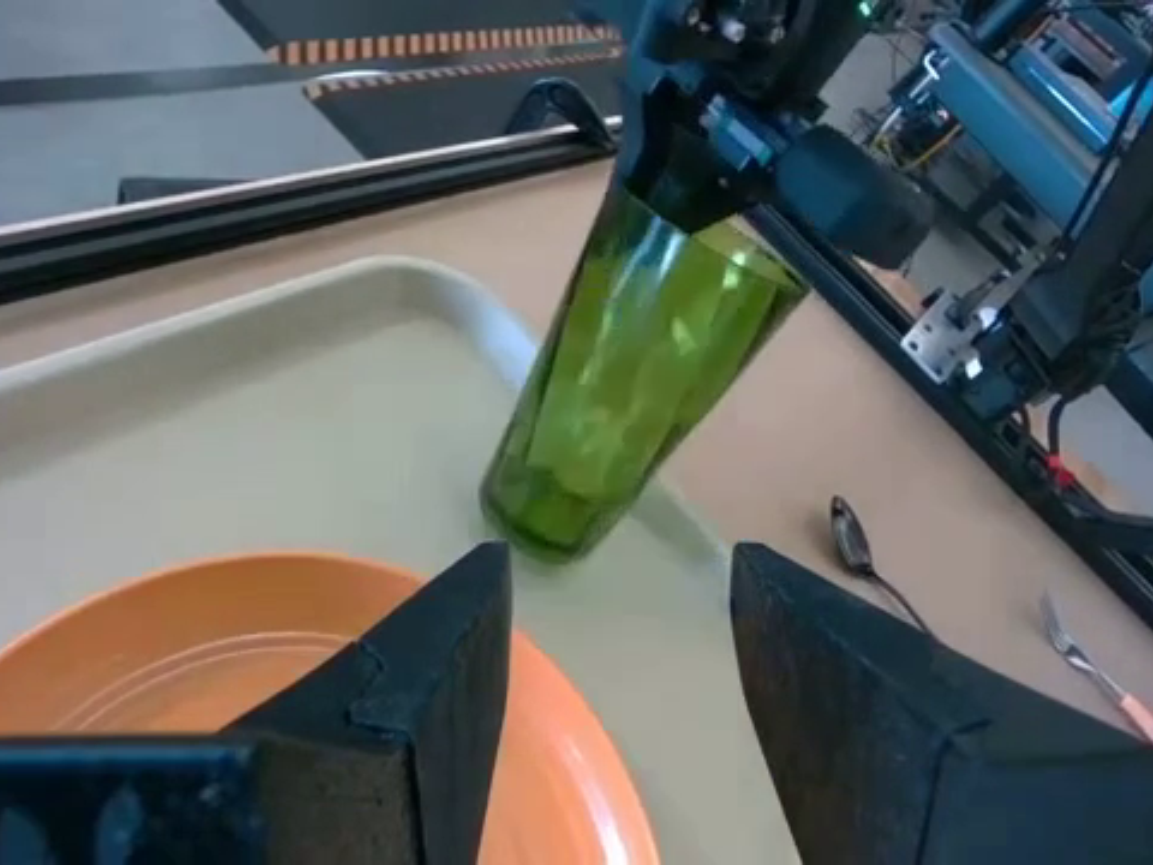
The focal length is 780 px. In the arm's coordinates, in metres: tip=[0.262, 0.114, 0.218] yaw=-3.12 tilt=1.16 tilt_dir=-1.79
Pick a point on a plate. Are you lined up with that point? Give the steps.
Plate: pixel (164, 657)
Going straight down, the gripper lands: below the image
Gap right in the image ≈ -0.055 m
Gap up in the image ≈ 0.066 m
Image right, in the arm's axes = (cos(yaw), sin(yaw)) = (cos(-3.12), sin(-3.12)) = (-1.000, -0.022)
Image up, in the arm's axes = (-sin(yaw), cos(yaw)) = (0.022, -1.000)
Move = gap right × image right + gap up × image up = -0.055 × (-1.000, -0.022) + 0.066 × (0.022, -1.000) = (0.056, -0.065) m
Target = tip + move = (0.262, 0.114) + (0.056, -0.065) = (0.318, 0.049) m
Length of the move = √(0.056² + (-0.065)²) = 0.086 m
Lined up (within 0.02 m)? 0.086 ≥ 0.02, so no
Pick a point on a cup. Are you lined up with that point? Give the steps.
Cup: pixel (680, 299)
Going straight down, the gripper lands: below the image
Gap right in the image ≈ 0.071 m
Gap up in the image ≈ 0.174 m
Image right, in the arm's axes = (cos(yaw), sin(yaw)) = (cos(-3.12), sin(-3.12)) = (-1.000, -0.022)
Image up, in the arm's axes = (-sin(yaw), cos(yaw)) = (0.022, -1.000)
Move = gap right × image right + gap up × image up = 0.071 × (-1.000, -0.022) + 0.174 × (0.022, -1.000) = (-0.067, -0.176) m
Target = tip + move = (0.262, 0.114) + (-0.067, -0.176) = (0.195, -0.062) m
Length of the move = √((-0.067)² + (-0.176)²) = 0.188 m
Lined up (within 0.02 m)? 0.188 ≥ 0.02, so no
